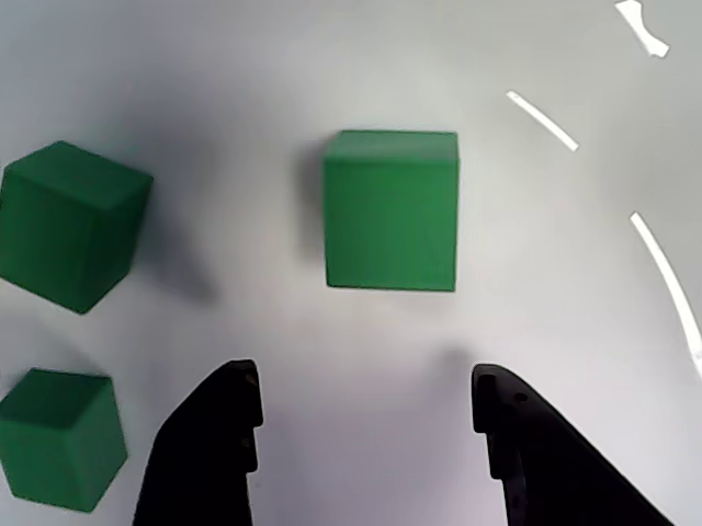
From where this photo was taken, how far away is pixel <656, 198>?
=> The camera is 0.101 m from pixel <656, 198>.
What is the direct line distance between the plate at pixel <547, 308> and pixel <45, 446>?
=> Close to 0.105 m.
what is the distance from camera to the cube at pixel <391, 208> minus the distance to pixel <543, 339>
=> Just about -0.027 m.
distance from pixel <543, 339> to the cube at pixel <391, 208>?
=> Approximately 0.046 m.
